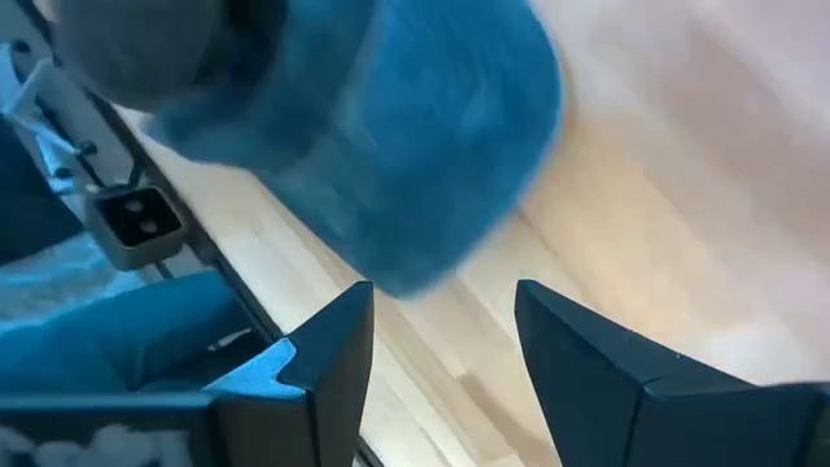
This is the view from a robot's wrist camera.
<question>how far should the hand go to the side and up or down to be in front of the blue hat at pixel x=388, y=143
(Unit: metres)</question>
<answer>left by 0.02, up by 0.03</answer>
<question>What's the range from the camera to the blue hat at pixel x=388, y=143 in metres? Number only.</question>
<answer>0.17</answer>
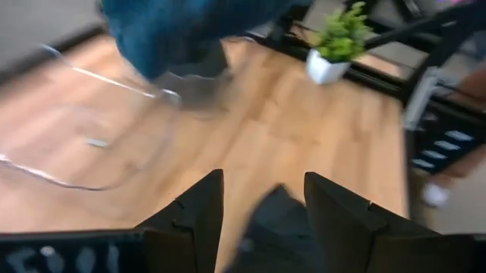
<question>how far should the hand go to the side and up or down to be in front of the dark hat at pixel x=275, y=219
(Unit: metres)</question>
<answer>right by 0.03, down by 0.16</answer>
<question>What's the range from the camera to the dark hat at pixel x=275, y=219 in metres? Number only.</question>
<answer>0.34</answer>
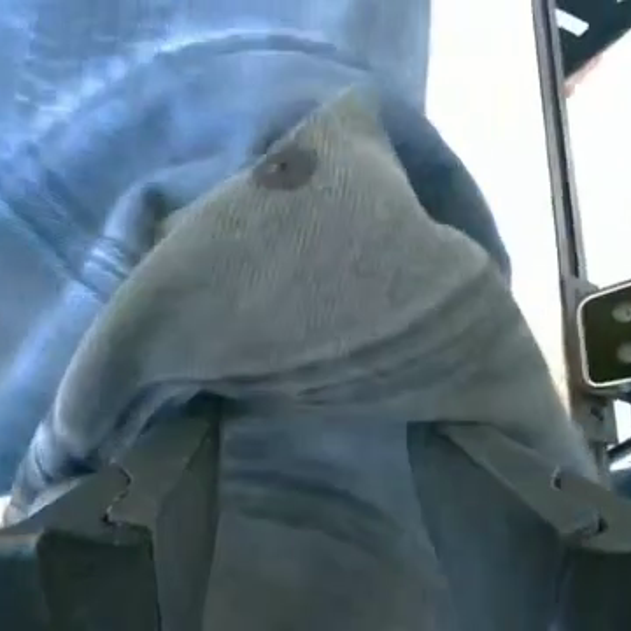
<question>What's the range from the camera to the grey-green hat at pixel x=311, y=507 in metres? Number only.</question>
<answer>0.11</answer>
